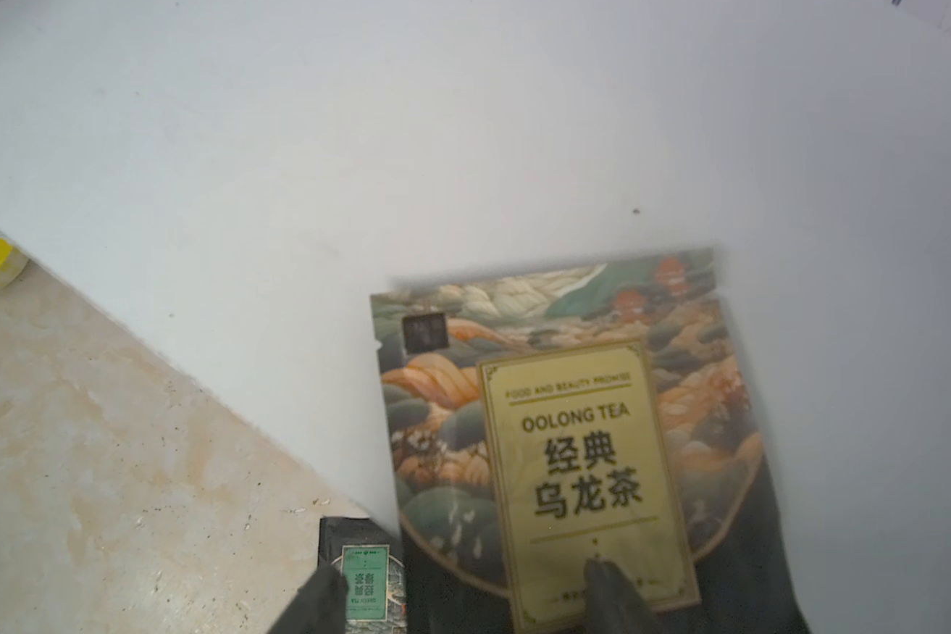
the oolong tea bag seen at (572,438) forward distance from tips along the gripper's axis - 17 mm
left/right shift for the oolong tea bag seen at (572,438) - 21 mm to the right
